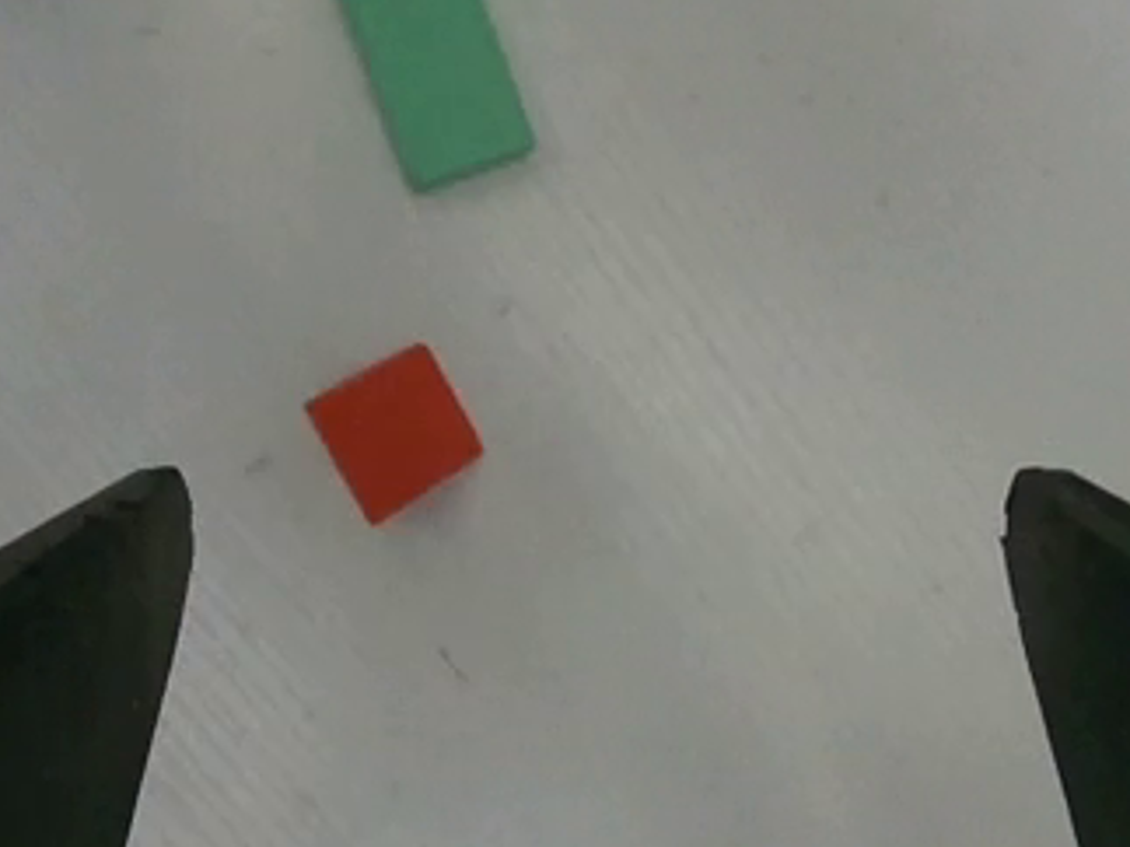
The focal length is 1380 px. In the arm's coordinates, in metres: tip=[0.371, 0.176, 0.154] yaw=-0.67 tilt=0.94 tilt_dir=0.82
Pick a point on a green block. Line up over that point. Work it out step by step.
Green block: pixel (421, 47)
Spot straight below the gripper: (532, 418)
Offset right in the picture: about -0.025 m
Offset up in the picture: about 0.081 m
Picture right, in the arm's axes = (cos(yaw), sin(yaw)) = (cos(-0.67), sin(-0.67)) = (0.784, -0.621)
Picture up, in the arm's axes = (-sin(yaw), cos(yaw)) = (0.621, 0.784)
Move = offset right * picture right + offset up * picture up = -0.025 * (0.784, -0.621) + 0.081 * (0.621, 0.784) = (0.031, 0.079) m
Target = tip + move = (0.371, 0.176) + (0.031, 0.079) = (0.402, 0.255) m
Length of the move = sqrt(0.031^2 + 0.079^2) = 0.085 m
Lined up before the move (within 0.02 m)? 0.085 >= 0.02, so no
